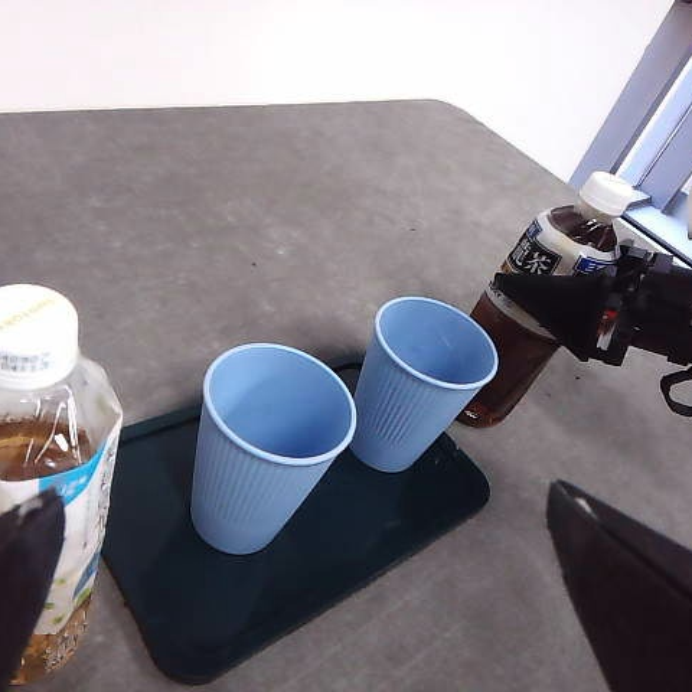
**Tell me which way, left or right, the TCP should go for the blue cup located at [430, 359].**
right

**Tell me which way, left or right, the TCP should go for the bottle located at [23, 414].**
left

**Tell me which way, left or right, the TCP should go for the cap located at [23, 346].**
left

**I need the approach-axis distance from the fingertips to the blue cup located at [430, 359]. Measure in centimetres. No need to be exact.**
33 cm

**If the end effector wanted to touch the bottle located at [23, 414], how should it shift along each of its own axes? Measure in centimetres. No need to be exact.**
left by 9 cm; down by 2 cm; forward by 8 cm

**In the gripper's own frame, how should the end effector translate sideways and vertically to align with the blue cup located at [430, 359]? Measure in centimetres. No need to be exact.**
right by 9 cm; down by 10 cm

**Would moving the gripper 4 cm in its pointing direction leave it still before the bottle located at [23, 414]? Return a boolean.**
true

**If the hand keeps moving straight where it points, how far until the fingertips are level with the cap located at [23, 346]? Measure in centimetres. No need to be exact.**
7 cm

